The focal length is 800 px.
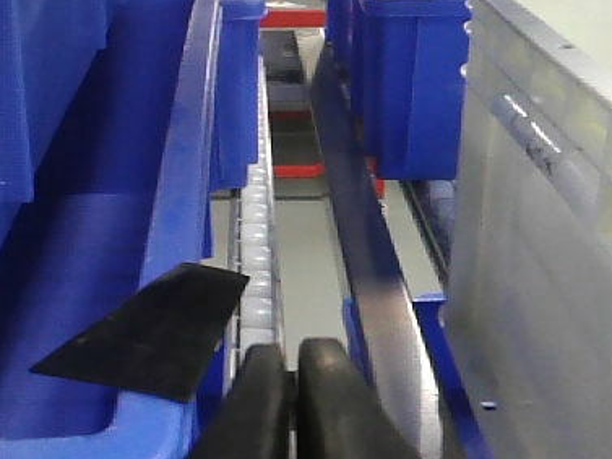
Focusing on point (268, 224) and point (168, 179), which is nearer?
point (168, 179)

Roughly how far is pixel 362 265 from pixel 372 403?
1.511 feet

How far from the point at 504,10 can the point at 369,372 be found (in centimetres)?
21.4

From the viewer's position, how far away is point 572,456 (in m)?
0.348

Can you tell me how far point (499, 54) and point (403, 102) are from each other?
30.3 centimetres

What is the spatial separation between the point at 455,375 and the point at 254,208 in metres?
0.268

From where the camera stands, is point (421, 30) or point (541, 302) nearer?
point (541, 302)

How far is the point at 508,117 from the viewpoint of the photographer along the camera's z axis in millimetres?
373

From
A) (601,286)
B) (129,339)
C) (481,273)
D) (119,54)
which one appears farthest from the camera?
(119,54)

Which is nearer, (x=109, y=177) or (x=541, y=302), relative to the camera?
(x=541, y=302)

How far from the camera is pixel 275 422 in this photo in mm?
96

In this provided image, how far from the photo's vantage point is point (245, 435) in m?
0.091

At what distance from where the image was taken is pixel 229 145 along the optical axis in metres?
0.723

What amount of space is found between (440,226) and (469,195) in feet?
0.730

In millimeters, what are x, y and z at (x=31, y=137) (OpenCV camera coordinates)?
(-120, -41, 351)

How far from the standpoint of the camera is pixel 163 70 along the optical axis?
2.006 feet

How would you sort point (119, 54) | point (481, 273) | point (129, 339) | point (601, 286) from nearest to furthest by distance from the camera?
point (129, 339), point (601, 286), point (481, 273), point (119, 54)

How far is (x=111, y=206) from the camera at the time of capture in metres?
0.627

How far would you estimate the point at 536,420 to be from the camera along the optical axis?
39.2cm

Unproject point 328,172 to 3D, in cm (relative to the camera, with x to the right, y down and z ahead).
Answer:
(2.0, -5.0, 70.3)

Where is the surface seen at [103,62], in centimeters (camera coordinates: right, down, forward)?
(-15.6, -12.9, 61.3)

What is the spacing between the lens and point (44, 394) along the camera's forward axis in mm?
428

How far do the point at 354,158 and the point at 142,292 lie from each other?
490 millimetres
